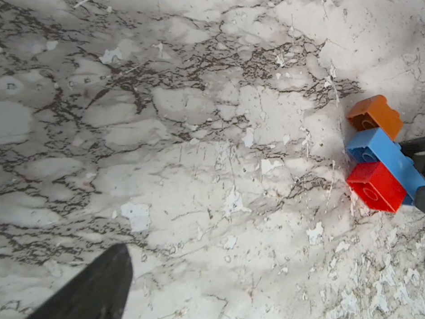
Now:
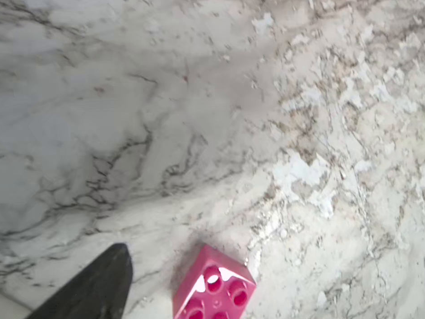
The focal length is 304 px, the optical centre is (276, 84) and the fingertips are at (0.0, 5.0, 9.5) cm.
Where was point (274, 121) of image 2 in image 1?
out of view
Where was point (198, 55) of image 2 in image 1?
[263, 269]
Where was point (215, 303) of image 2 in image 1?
out of view
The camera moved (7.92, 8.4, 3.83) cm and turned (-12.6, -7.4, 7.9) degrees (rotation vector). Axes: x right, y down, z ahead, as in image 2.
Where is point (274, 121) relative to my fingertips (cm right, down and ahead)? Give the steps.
Same point in image 1: out of view, so can't triangulate
Estimated depth ≈ 19.8 cm
Right of the camera = (x - centre x) · depth / focal length = (274 - 276) · 19.8 / 304 = -0.1 cm
Down from the camera = (y - centre y) · depth / focal length = (121 - 84) · 19.8 / 304 = 2.4 cm
Offset = (right, down, depth) - fingertips = (-0.1, 2.4, 19.8) - (0.0, 5.0, 9.5) = (-0.1, -2.6, 10.3) cm
Between the fingers? no
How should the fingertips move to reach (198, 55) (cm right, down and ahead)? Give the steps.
Same point in image 1: (263, 269)
Lens distortion: small, but non-square pixels can throw off triangulation
Estimated depth ≈ 18.5 cm
Right of the camera ≈ -4.8 cm
Down from the camera ≈ -1.6 cm
Offset = (right, down, depth) - fingertips = (-4.8, -1.6, 18.5) - (0.0, 5.0, 9.5) = (-4.8, -6.6, 9.0) cm
Between the fingers? no
